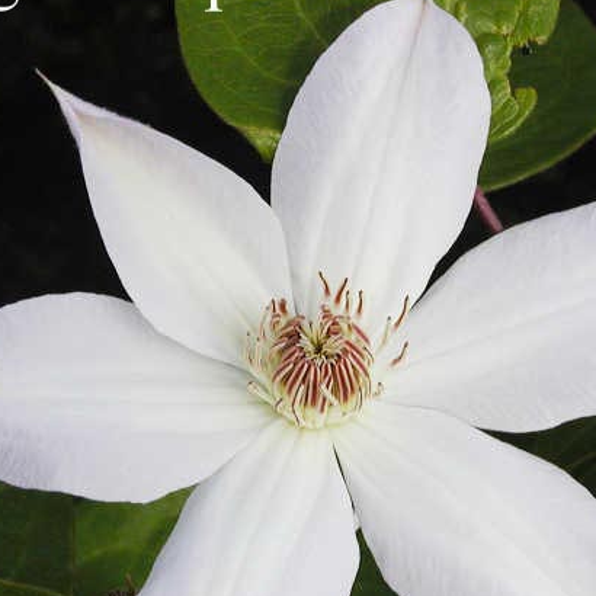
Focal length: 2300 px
* **nearer of the green leaf near (149, 529) and the white petal near (79, 401):** white petal
* **the flower center camera depth (millimetres):** 388
* **distance camera to pixel (234, 548) (millimetres):** 378
* **the white petal near (79, 401) ↔ the green leaf near (149, 529) distance (millimetres):** 65
* **distance to pixel (590, 108) minus distance to pixel (57, 429) (millimetres):** 81
* **viewer distance to pixel (128, 441) (millimetres):** 382
